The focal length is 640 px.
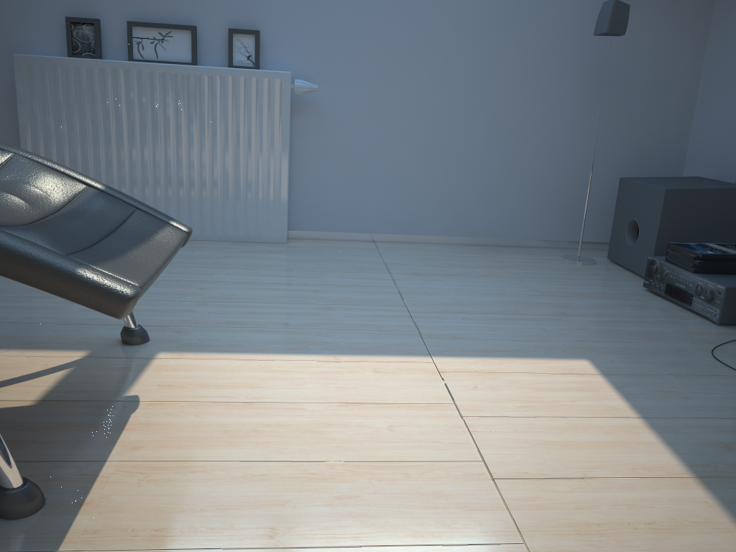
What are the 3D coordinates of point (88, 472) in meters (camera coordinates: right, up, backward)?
(-0.51, -0.36, -1.16)

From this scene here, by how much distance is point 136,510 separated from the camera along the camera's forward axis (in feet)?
3.50

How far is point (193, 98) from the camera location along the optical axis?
2882 millimetres

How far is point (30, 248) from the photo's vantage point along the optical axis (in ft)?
3.39

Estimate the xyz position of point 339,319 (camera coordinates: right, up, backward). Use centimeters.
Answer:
(-9, -14, -207)

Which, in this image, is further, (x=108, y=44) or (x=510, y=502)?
(x=108, y=44)

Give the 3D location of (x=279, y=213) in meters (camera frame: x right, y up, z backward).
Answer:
(-0.42, 0.30, -3.06)

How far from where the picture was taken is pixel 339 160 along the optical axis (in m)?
3.14

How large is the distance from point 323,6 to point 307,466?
93.1 inches

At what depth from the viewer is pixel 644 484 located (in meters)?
1.23

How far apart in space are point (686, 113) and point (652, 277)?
3.83 ft

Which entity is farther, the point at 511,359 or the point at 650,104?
the point at 650,104

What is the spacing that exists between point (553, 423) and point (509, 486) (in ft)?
1.00

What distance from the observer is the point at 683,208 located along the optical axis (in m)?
2.70

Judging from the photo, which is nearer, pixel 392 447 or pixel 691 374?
pixel 392 447

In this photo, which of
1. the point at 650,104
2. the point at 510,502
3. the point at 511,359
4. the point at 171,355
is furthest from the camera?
the point at 650,104

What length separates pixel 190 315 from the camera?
2016mm

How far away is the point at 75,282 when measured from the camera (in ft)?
3.40

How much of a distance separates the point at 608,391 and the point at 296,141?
1.99 meters

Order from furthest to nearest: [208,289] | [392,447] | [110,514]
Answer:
[208,289] > [392,447] > [110,514]

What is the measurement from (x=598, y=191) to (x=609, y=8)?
915mm

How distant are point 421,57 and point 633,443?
2.21 metres

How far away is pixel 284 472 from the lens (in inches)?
47.3
